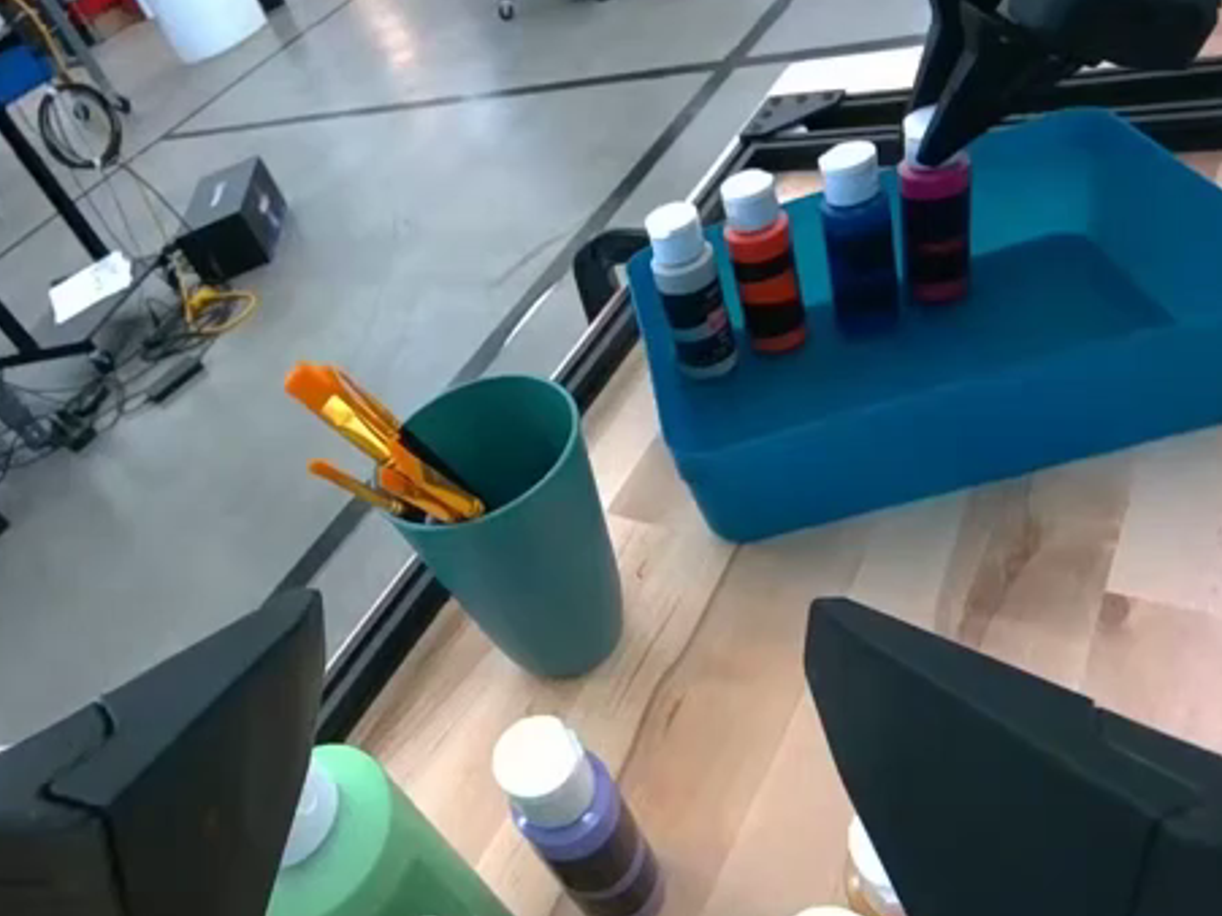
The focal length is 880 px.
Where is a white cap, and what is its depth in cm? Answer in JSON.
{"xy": [543, 768], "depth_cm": 25.7}
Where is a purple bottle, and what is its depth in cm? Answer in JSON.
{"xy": [573, 819], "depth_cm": 26.3}
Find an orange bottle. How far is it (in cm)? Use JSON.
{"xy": [760, 229], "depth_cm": 45.5}
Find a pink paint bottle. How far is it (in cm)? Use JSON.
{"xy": [933, 185], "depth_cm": 43.7}
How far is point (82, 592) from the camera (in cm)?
209.8
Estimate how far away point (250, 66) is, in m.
5.168
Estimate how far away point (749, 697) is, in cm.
35.8
